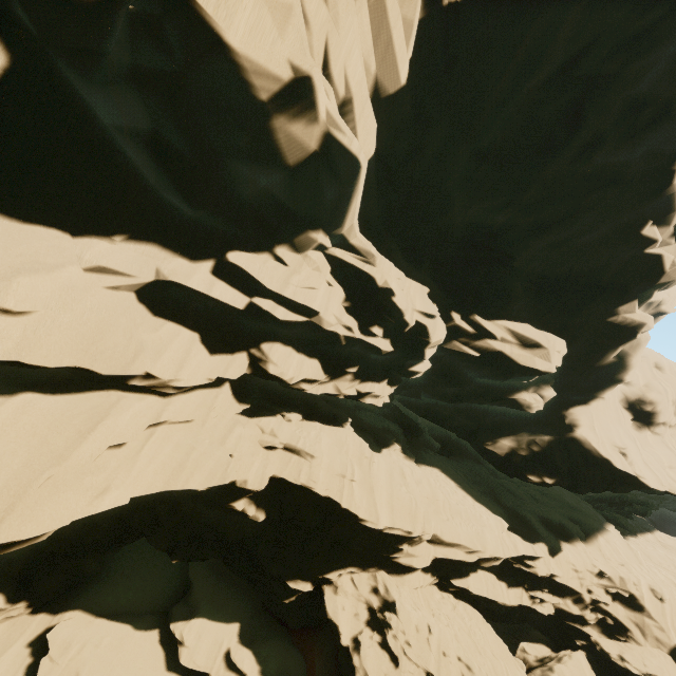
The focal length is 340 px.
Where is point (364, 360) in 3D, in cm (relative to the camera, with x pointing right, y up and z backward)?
(128, -108, -1612)

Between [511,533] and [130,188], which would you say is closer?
[130,188]

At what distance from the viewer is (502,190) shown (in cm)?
1764

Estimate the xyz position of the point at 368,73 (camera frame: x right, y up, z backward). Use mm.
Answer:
(1021, 8972, -11461)

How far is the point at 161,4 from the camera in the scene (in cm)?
547

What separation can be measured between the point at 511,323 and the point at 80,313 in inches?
745

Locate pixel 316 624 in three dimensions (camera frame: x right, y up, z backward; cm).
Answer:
(-104, -1371, -1616)

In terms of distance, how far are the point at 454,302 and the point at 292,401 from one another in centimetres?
1043

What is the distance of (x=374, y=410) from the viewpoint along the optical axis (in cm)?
2541

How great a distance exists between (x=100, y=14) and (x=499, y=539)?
24486mm

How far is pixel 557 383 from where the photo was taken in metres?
23.8

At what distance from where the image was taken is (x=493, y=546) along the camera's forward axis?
17.4 metres

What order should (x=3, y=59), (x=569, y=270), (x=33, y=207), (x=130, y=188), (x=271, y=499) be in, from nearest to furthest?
(x=3, y=59), (x=33, y=207), (x=130, y=188), (x=271, y=499), (x=569, y=270)

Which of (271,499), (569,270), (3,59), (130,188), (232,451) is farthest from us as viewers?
(569,270)

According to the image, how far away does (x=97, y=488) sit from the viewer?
24.8ft

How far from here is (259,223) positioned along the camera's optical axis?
10.5 metres

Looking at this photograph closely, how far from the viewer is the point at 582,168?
16609 millimetres

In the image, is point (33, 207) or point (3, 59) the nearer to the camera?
point (3, 59)

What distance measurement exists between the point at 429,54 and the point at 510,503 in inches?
999

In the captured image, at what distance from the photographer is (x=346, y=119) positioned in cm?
1041

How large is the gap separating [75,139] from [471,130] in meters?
16.0

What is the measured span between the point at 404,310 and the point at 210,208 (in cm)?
805

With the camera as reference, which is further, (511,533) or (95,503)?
(511,533)
